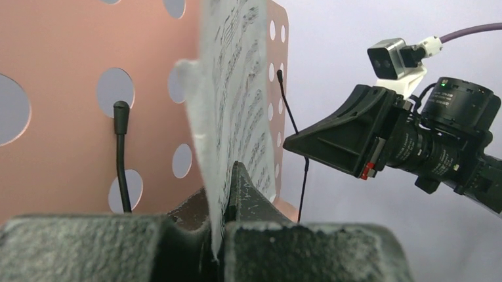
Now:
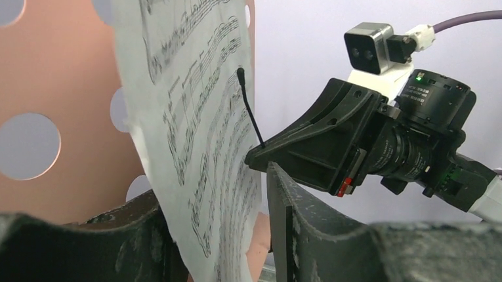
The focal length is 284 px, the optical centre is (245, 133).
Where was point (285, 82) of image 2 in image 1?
[318, 103]
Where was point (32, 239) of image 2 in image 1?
on the gripper
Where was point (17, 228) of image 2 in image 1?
on the gripper
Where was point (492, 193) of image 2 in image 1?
out of view
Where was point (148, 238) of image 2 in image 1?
on the gripper
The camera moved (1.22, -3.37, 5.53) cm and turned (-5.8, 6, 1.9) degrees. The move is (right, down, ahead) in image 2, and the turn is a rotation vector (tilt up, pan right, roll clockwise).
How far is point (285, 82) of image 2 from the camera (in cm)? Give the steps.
In image 1: (318, 103)
Lens distortion: small
Without the rotation = (318, 103) rotated by (5.8, -6, -1.9) degrees = (286, 73)
Disparity in y = 73 − 82 = -9 px, too small to triangulate
Depth by eye ≈ 70.6 cm
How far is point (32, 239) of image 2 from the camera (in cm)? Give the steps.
In image 1: it moves with the camera, so can't triangulate
Depth by eye ≈ 3.7 cm
